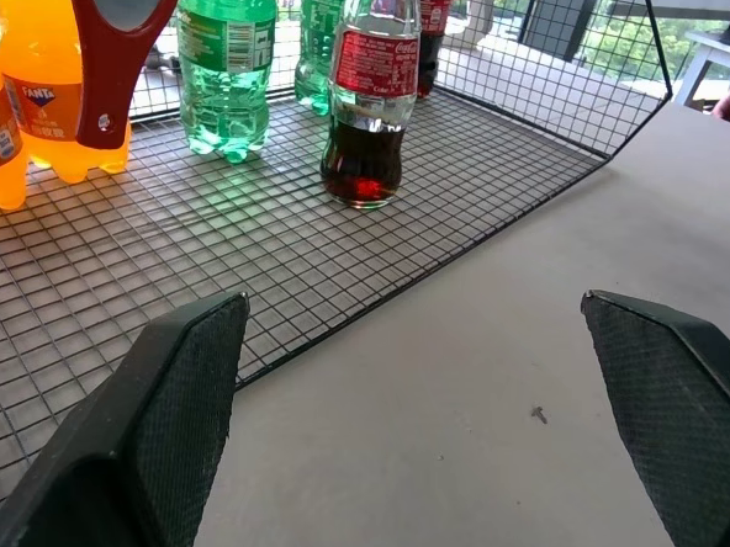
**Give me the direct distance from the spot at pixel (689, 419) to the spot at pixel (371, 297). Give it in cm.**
19.6

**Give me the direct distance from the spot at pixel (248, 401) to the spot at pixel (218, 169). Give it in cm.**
19.6

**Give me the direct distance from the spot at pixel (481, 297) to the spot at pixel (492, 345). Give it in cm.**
3.6

